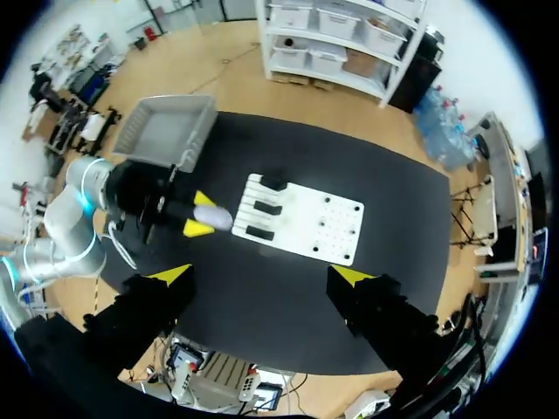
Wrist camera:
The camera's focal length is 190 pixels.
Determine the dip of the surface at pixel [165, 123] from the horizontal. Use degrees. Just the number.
2

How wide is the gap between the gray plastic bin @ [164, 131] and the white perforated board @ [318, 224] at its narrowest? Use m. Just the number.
0.148

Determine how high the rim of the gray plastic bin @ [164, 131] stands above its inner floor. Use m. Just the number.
0.080

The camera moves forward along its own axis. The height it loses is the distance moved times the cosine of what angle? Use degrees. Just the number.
12

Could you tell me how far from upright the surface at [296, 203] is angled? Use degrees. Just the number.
90

